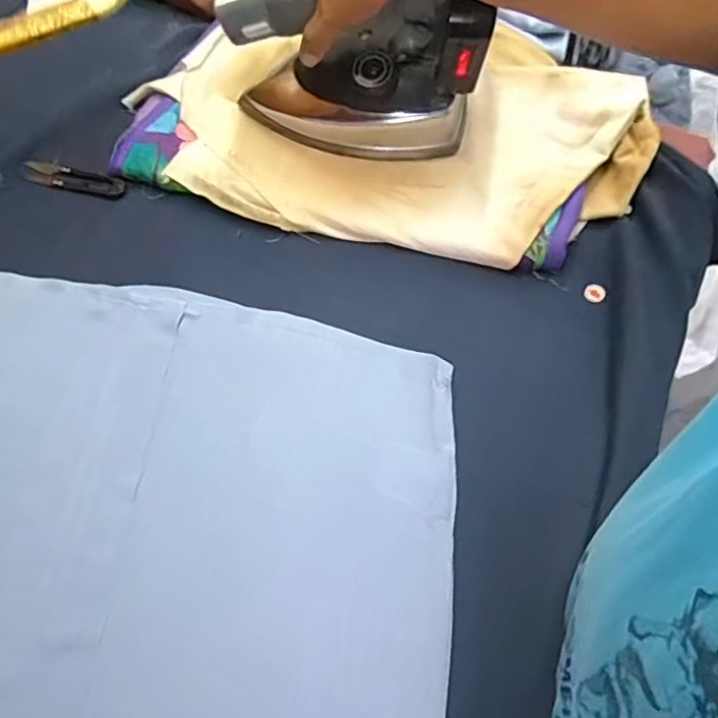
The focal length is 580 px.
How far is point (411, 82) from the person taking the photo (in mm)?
460

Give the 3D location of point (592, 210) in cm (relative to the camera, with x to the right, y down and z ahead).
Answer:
(19.7, -12.6, 49.1)

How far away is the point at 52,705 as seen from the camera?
0.363 metres

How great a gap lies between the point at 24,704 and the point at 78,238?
35.2cm

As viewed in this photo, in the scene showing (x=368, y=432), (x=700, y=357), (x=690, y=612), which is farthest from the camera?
(x=700, y=357)

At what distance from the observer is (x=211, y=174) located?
0.496 m

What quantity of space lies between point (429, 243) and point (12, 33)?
335 mm

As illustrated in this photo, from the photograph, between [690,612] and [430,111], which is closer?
[690,612]

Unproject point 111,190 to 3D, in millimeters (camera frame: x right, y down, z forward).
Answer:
(-219, -149, 515)

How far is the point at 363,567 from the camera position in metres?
0.408

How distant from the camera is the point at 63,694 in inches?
14.39

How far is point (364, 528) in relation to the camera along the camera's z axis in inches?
16.33

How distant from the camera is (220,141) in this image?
1.681 feet

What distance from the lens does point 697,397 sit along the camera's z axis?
3.300ft

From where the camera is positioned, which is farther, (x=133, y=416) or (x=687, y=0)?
(x=133, y=416)

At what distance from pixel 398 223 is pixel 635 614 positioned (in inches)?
12.97

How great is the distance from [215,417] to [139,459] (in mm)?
62

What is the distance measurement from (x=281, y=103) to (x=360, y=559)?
389 millimetres

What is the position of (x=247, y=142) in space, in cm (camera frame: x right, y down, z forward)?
(-9.8, -19.0, 51.2)

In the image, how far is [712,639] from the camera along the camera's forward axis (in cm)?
19.8

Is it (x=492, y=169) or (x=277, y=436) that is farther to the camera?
(x=492, y=169)

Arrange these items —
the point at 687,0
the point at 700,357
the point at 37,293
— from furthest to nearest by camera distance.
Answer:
the point at 700,357 > the point at 37,293 > the point at 687,0
